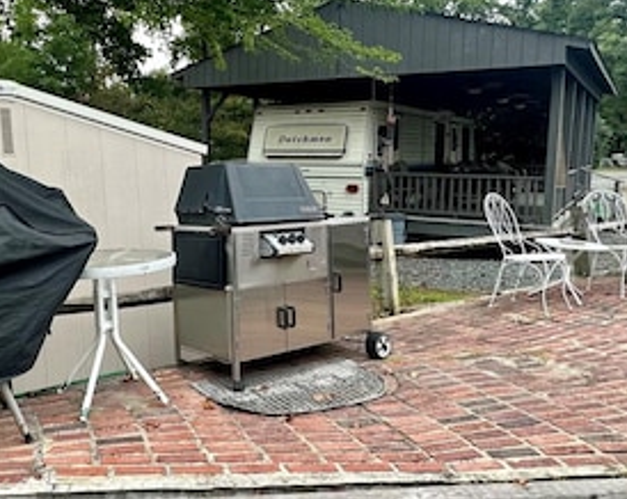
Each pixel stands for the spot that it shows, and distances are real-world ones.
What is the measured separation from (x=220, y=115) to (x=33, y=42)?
558cm

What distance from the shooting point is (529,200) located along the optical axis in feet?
37.0

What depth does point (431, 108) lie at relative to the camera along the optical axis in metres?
14.5

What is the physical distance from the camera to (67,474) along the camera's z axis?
100 inches

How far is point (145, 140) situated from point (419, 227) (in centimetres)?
786

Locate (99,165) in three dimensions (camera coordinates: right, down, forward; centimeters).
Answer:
(-139, -54, 401)

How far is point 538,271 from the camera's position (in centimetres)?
694

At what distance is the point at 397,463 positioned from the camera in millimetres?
2904

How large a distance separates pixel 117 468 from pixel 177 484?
0.99ft

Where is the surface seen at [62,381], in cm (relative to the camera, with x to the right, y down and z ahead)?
(-157, 82, 389)

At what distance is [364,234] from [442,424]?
1.31 meters

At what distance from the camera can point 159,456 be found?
280cm

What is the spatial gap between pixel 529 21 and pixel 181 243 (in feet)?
135

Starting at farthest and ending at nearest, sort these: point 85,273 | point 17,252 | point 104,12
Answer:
point 104,12
point 85,273
point 17,252

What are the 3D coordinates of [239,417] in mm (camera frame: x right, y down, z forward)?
(-404, 851, 3358)

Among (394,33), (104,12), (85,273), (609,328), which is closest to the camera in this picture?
(85,273)

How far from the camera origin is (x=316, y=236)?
13.0 ft

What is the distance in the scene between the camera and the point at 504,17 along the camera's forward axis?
128 ft

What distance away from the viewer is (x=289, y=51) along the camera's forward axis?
1010cm

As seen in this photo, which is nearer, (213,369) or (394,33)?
(213,369)

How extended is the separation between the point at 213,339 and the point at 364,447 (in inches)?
43.3

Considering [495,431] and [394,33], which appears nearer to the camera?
[495,431]
